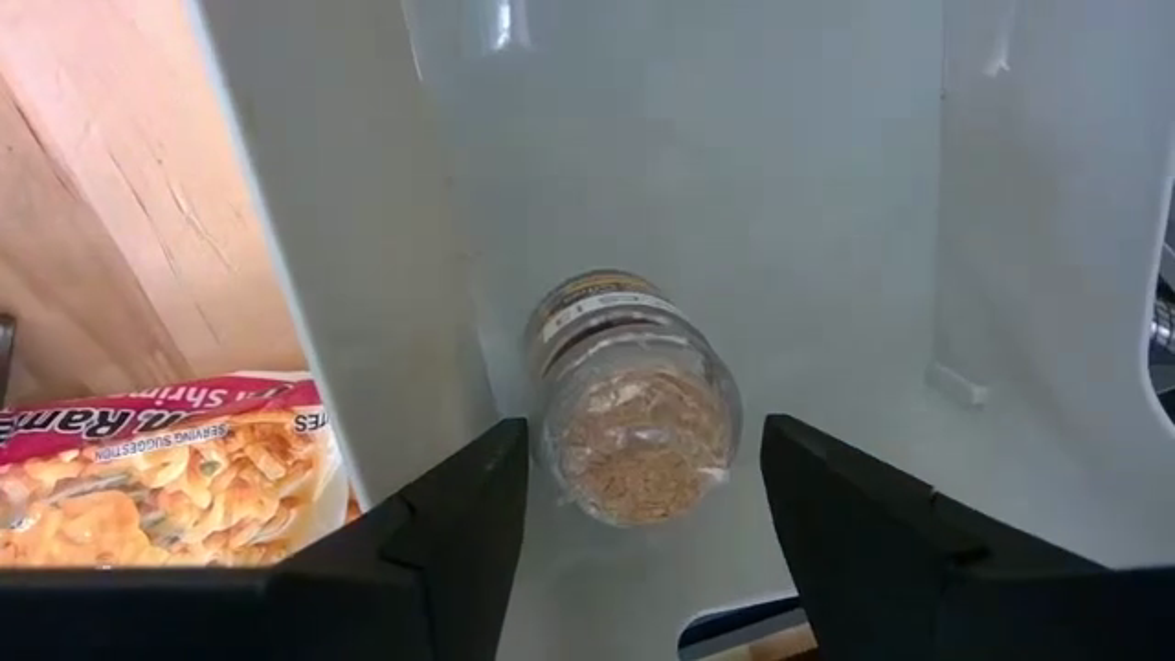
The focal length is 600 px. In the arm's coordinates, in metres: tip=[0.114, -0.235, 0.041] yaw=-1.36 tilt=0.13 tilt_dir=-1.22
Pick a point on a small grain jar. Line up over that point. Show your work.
Small grain jar: at (634, 393)
Going straight down, the gripper lands at: (647, 439)
Offset right in the image ≈ -0.006 m
Offset up in the image ≈ 0.016 m
Image right, in the arm's axes = (cos(yaw), sin(yaw)) = (cos(-1.36), sin(-1.36)) = (0.209, -0.978)
Image up, in the arm's axes = (-sin(yaw), cos(yaw)) = (0.978, 0.209)
Move = offset right * image right + offset up * image up = -0.006 * (0.209, -0.978) + 0.016 * (0.978, 0.209) = (0.014, 0.009) m
New position = tip + move = (0.114, -0.235) + (0.014, 0.009) = (0.128, -0.226) m
Distance to move = sqrt(0.014^2 + 0.009^2) = 0.017 m
Already lined up (within 0.02 m)? 0.017 < 0.02, so yes
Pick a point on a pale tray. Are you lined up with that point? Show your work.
Pale tray: at (827, 221)
Going straight down, the gripper lands at: (647, 439)
Offset right in the image ≈ 0.055 m
Offset up in the image ≈ 0.033 m
Image right, in the arm's axes = (cos(yaw), sin(yaw)) = (cos(-1.36), sin(-1.36)) = (0.209, -0.978)
Image up, in the arm's axes = (-sin(yaw), cos(yaw)) = (0.978, 0.209)
Move = offset right * image right + offset up * image up = 0.055 * (0.209, -0.978) + 0.033 * (0.978, 0.209) = (0.044, -0.047) m
New position = tip + move = (0.114, -0.235) + (0.044, -0.047) = (0.158, -0.282) m
Distance to move = sqrt(0.044^2 + (-0.047)^2) = 0.064 m
Lined up (within 0.02 m)? 0.064 >= 0.02, so no
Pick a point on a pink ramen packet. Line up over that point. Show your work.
Pink ramen packet: at (167, 480)
Going straight down, the gripper lands at: (647, 439)
Offset right in the image ≈ -0.088 m
Offset up in the image ≈ -0.007 m
Image right, in the arm's axes = (cos(yaw), sin(yaw)) = (cos(-1.36), sin(-1.36)) = (0.209, -0.978)
Image up, in the arm's axes = (-sin(yaw), cos(yaw)) = (0.978, 0.209)
Move = offset right * image right + offset up * image up = -0.088 * (0.209, -0.978) + (-0.007) * (0.978, 0.209) = (-0.025, 0.085) m
New position = tip + move = (0.114, -0.235) + (-0.025, 0.085) = (0.089, -0.150) m
Distance to move = sqrt((-0.025)^2 + 0.085^2) = 0.089 m
Already lined up (within 0.02 m)? 0.089 >= 0.02, so no
